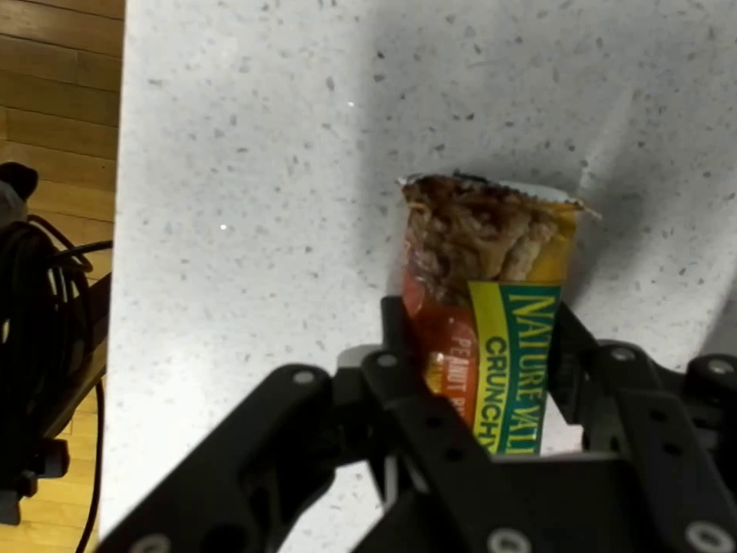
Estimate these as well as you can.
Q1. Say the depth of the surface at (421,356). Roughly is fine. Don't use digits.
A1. fifteen centimetres

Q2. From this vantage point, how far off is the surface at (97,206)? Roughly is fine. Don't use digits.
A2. one hundred four centimetres

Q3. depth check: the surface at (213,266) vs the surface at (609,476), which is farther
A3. the surface at (213,266)

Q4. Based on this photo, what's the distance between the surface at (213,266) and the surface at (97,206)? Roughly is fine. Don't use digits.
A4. one hundred centimetres

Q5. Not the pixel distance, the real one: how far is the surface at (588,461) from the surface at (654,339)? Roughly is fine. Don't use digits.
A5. ten centimetres

